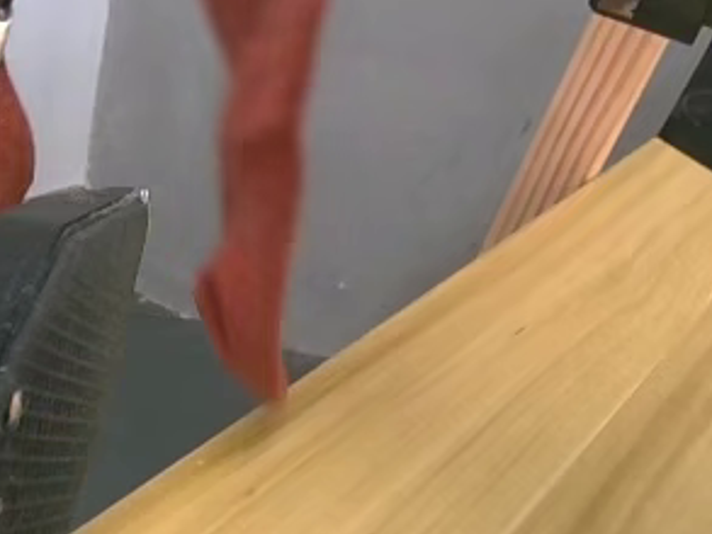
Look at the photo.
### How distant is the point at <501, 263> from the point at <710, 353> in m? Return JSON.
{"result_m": 0.121}

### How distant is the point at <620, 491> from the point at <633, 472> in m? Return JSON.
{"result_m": 0.015}

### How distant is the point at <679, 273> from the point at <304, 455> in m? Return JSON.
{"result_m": 0.278}

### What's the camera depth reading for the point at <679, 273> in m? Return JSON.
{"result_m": 0.559}

